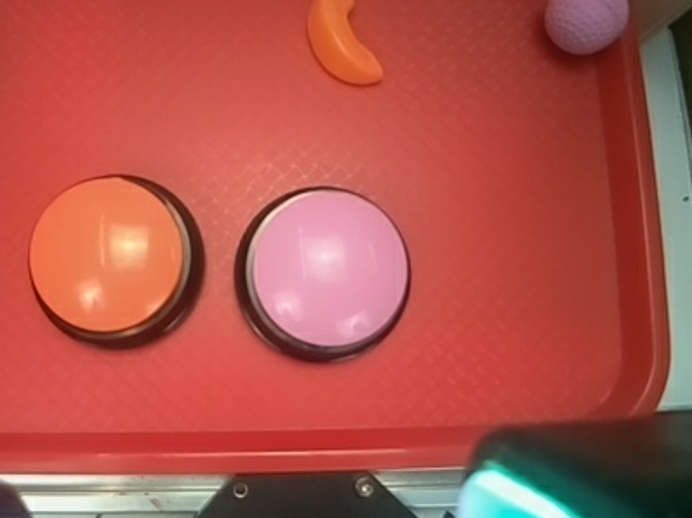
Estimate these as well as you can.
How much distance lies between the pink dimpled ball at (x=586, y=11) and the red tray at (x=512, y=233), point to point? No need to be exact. about 119 mm
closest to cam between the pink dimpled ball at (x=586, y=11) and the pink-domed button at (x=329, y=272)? the pink-domed button
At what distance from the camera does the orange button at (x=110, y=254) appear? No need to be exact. about 250 mm
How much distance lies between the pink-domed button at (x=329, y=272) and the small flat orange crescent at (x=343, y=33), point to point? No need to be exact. about 134 mm
